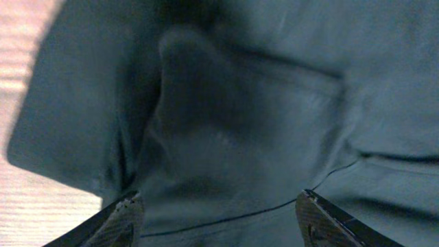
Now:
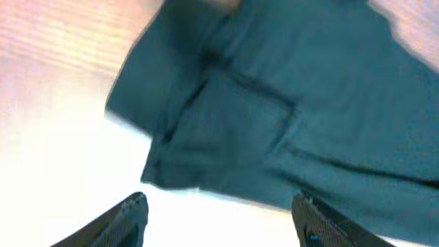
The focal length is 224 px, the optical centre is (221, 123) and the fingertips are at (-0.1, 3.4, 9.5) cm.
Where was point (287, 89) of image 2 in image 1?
[322, 52]
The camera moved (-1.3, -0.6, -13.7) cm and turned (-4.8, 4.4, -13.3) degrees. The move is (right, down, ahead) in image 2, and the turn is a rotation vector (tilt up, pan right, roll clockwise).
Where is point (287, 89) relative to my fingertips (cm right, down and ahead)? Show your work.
Same point in image 1: (322, 52)
Lens distortion: small
Without the rotation = (322, 52) rotated by (4.8, -4.4, 13.3) degrees = (320, 57)
Parallax in x = 320 - 287 = 33 px
Pixels from centre = 320 - 221 = 99 px
Depth = (focal length * move right - pixels from centre * move ahead) / parallax = (224 * (-1.3) - 99 * (-13.7)) / 33 = (-291.2 - (-1356.3)) / 33 = 1065.1 / 33 = 32.3 cm
Right of the camera = (x - centre x) * depth / focal length = (287 - 221) * 32.3 / 224 = 9.5 cm
Down from the camera = (y - centre y) * depth / focal length = (89 - 123) * 32.3 / 224 = -4.9 cm
From the fingertips = (right, down, depth) - fingertips = (9.5, -4.9, 32.3) - (-0.1, 3.4, 9.5) = (9.6, -8.3, 22.8) cm
Between the fingers? no
